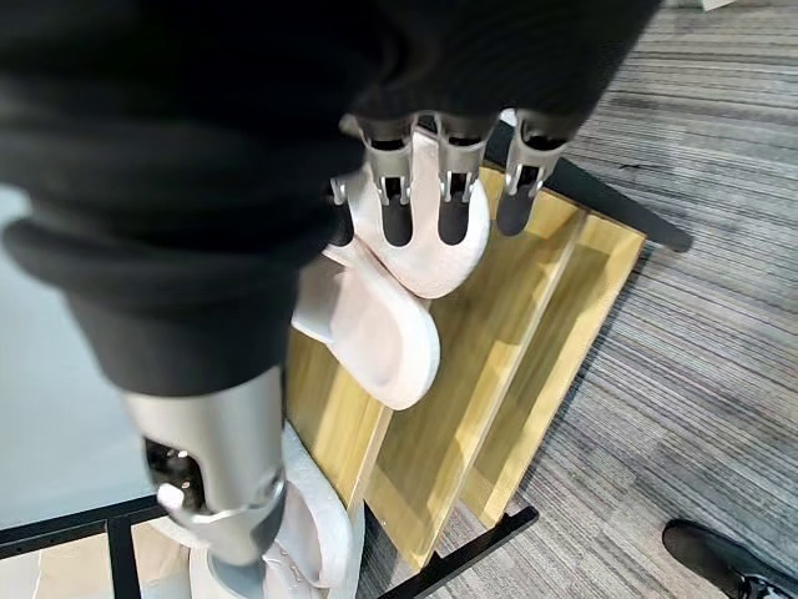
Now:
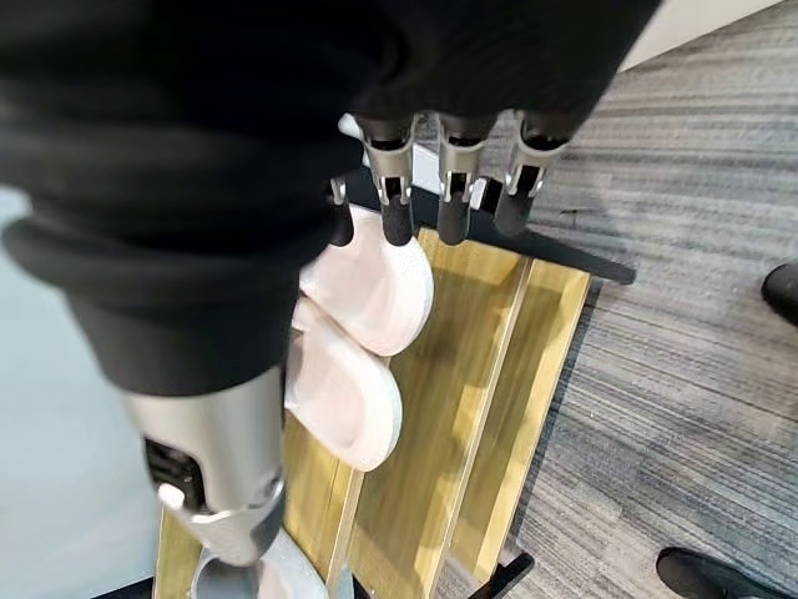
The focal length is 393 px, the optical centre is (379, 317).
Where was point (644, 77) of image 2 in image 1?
[740, 18]
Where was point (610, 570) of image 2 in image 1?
[614, 533]
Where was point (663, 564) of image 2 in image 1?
[670, 534]
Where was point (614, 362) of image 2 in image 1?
[653, 333]
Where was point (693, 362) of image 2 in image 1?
[739, 341]
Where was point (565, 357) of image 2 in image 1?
[601, 324]
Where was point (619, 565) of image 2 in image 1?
[623, 529]
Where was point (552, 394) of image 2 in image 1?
[582, 360]
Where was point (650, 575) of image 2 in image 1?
[654, 542]
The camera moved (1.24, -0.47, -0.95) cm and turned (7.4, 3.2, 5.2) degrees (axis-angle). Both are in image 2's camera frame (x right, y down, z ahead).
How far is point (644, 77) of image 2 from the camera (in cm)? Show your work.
In image 1: (740, 18)
Lens distortion: too large to triangulate
Estimated depth ≈ 55.0 cm
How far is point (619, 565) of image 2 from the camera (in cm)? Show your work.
In image 1: (623, 529)
Lens distortion: small
With the camera's turn undone = (623, 529) rotated by (-7.4, -3.2, -5.2) degrees = (632, 567)
Parallax in x = 632 - 619 = 13 px
Pixels from centre = 632 - 379 = 253 px
Depth = (focal length * move right - pixels from centre * move ahead) / parallax = (393 * 1.24 - 253 * (-0.95)) / 13 = (487.32 - (-240.35)) / 13 = 727.67 / 13 = 56.0 cm
